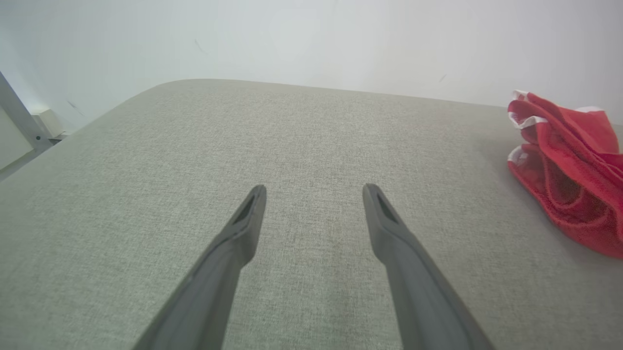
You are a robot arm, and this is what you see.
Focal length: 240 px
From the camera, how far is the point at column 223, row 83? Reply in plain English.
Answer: The depth is 0.414 m.
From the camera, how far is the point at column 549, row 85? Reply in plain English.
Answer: The depth is 0.529 m.
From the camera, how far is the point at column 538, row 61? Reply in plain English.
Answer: The depth is 0.503 m.
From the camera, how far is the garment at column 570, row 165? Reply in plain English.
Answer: The depth is 0.171 m.
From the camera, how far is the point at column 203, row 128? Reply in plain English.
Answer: The depth is 0.281 m.
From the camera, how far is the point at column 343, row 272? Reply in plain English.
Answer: The depth is 0.161 m.
